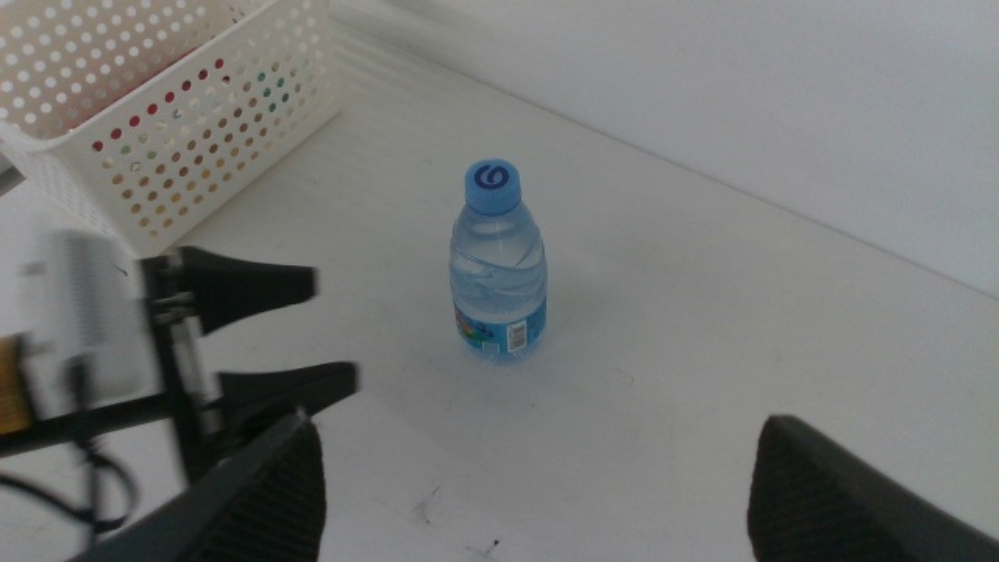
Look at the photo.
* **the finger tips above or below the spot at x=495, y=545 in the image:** above
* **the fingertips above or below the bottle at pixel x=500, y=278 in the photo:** below
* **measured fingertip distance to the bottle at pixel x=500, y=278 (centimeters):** 30.8
